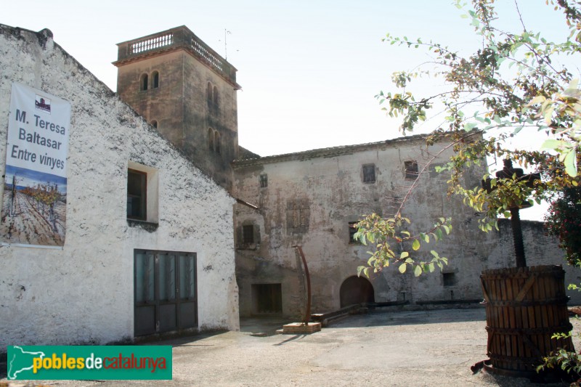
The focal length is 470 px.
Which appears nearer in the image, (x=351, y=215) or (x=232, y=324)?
(x=232, y=324)

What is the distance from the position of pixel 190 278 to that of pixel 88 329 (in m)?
3.46

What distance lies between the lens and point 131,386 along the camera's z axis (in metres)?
5.80

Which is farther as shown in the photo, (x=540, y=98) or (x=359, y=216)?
(x=359, y=216)

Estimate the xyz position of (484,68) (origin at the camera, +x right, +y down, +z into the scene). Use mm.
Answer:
(2167, -1393, 5188)

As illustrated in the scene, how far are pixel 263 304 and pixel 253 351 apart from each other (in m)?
15.4

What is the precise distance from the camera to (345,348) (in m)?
9.16

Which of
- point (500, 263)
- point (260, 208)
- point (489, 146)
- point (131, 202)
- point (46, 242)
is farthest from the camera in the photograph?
point (260, 208)

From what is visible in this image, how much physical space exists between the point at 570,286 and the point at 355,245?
17737 mm

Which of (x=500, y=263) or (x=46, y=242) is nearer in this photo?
(x=46, y=242)

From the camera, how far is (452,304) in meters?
19.0

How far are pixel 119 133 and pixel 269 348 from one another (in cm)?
579

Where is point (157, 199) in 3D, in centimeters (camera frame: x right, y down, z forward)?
(-331, 14, 1155)

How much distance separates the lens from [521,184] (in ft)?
16.9

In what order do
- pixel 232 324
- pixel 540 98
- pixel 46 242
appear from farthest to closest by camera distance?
1. pixel 232 324
2. pixel 46 242
3. pixel 540 98

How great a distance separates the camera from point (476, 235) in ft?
71.1

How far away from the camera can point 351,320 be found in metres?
16.4

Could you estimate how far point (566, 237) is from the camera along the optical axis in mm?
15641

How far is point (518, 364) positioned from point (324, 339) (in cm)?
580

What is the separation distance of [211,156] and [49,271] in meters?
16.1

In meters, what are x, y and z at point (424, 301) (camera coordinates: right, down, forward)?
(5.87, 4.74, 20.38)

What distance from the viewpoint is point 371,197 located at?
915 inches

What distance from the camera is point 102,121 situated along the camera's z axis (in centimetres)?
1009
